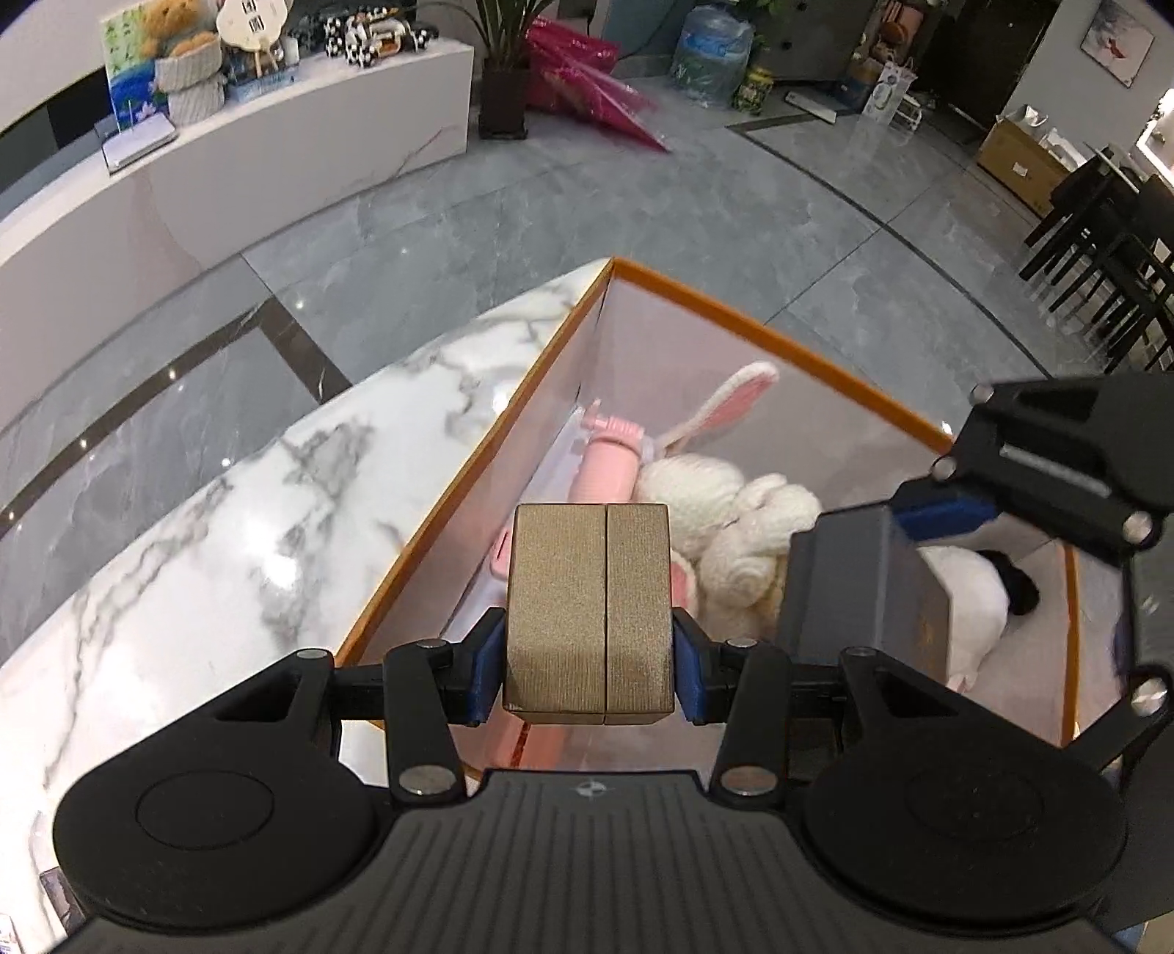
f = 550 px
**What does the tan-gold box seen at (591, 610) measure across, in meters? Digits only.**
0.038

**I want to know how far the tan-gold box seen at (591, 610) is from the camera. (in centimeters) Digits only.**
12.4

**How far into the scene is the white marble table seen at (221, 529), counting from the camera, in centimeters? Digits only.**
23.9

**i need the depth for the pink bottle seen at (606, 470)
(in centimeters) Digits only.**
24.5

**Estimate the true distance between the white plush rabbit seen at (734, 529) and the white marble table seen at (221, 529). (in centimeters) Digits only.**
25.6

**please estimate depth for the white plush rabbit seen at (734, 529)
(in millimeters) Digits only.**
227

